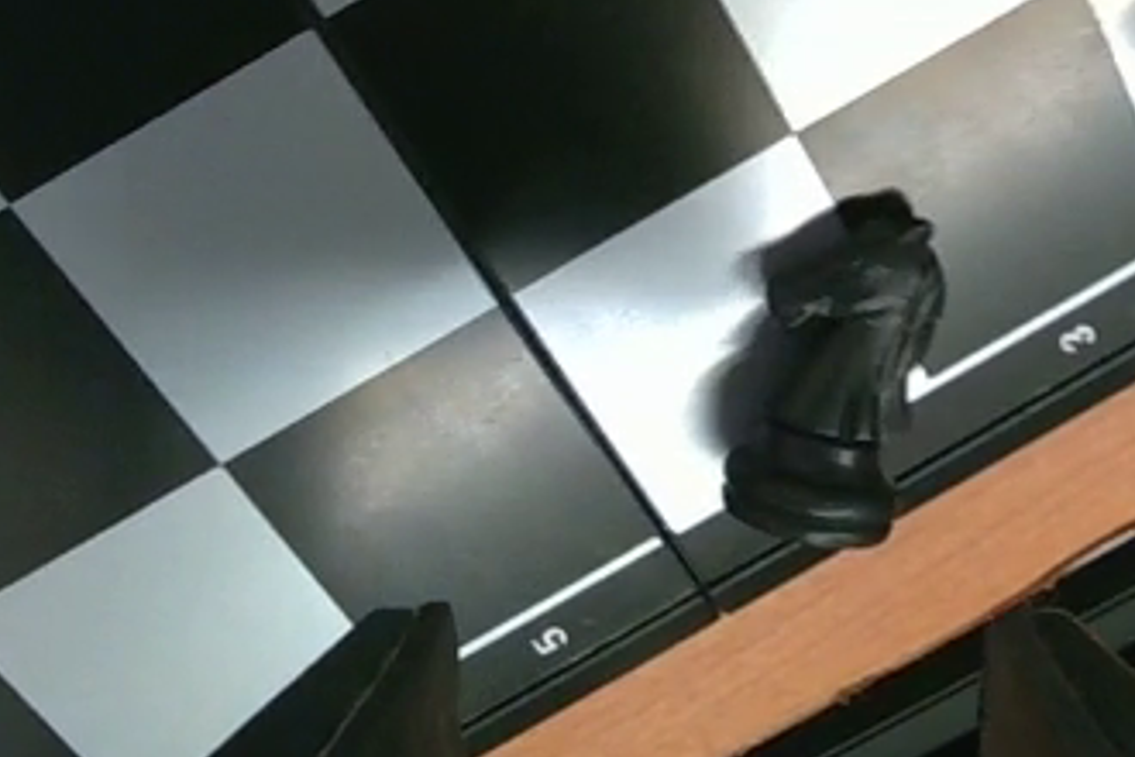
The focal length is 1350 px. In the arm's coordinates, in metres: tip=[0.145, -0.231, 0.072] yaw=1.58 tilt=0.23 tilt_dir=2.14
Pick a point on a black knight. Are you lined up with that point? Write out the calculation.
Black knight: pixel (834, 369)
Where the gripper would land: (641, 408)
Offset right in the image ~ 0.018 m
Offset up in the image ~ 0.006 m
Image right, in the arm's axes = (cos(yaw), sin(yaw)) = (cos(1.58), sin(1.58)) = (-0.009, 1.000)
Image up, in the arm's axes = (-sin(yaw), cos(yaw)) = (-1.000, -0.009)
Move = offset right * image right + offset up * image up = 0.018 * (-0.009, 1.000) + 0.006 * (-1.000, -0.009) = (-0.006, 0.018) m
Goal = tip + move = (0.145, -0.231) + (-0.006, 0.018) = (0.139, -0.213) m
Distance to move = sqrt((-0.006)**2 + 0.018**2) = 0.019 m
Lined up (within 0.02 m)? 0.019 < 0.02, so yes
